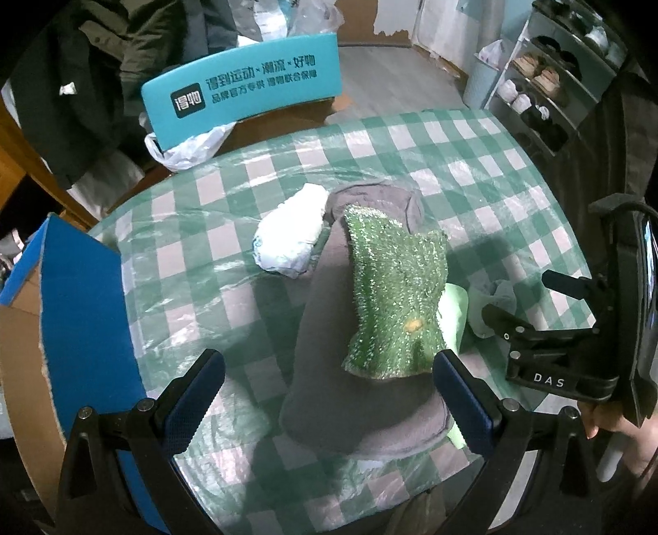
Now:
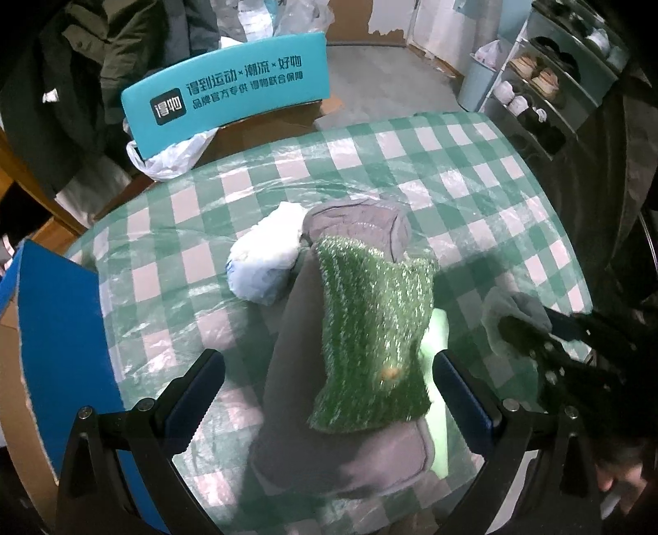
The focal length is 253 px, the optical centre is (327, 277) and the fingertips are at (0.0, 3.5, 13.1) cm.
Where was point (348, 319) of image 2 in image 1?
[377, 273]
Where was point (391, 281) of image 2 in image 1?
[410, 247]
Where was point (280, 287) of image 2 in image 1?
[305, 260]
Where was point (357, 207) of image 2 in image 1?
[376, 187]
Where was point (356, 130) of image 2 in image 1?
[370, 123]
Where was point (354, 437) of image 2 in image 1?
[381, 387]
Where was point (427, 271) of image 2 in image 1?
[441, 240]
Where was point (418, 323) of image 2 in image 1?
[436, 283]
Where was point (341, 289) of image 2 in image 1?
[369, 248]
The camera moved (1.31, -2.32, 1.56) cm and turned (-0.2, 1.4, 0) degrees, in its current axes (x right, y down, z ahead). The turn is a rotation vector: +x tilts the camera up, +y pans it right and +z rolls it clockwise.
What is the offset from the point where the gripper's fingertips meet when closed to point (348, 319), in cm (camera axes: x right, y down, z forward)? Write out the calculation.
In image 1: (377, 273)
Lens distortion: small
With the camera's turn undone = (377, 273) rotated by (0.2, -1.4, 0) degrees = (371, 272)
Parallax in y = 272 − 319 = -47 px
Pixels from centre = 272 − 277 = -5 px
Depth = (focal length × move down − pixels from centre × move ahead) / parallax = (253 × (-2.32) − (-5) × 1.56) / (-47) = (-586.96 − (-7.8)) / (-47) = -579.16 / (-47) = 12.3 cm
Right of the camera = (x − centre x) × depth / focal length = (348 − 327) × 12.3 / 253 = 1.0 cm
Down from the camera = (y − centre y) × depth / focal length = (319 − 277) × 12.3 / 253 = 2.0 cm
From the fingertips = (right, down, depth) − fingertips = (1.0, 2.0, 12.3) − (0.0, 3.5, 13.1) = (1.0, -1.5, -0.8) cm
Would closing now pinch that exact spot? maybe
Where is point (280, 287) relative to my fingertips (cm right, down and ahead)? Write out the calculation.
In image 1: (305, 260)
Lens distortion: small
With the camera's turn undone = (305, 260) rotated by (0.2, -1.4, 0) degrees = (299, 259)
Parallax in y = 259 − 287 = -28 px
Pixels from centre = 259 − 277 = -18 px
Depth = (focal length × move down − pixels from centre × move ahead) / parallax = (253 × (-2.32) − (-18) × 1.56) / (-28) = (-586.96 − (-28.08)) / (-28) = -558.88 / (-28) = 20.0 cm
Right of the camera = (x − centre x) × depth / focal length = (280 − 327) × 20.0 / 253 = -3.7 cm
Down from the camera = (y − centre y) × depth / focal length = (287 − 277) × 20.0 / 253 = 0.8 cm
From the fingertips = (right, down, depth) − fingertips = (-3.7, 0.8, 20.0) − (0.0, 3.5, 13.1) = (-3.7, -2.7, 6.9) cm
Would closing now pinch that exact spot? no
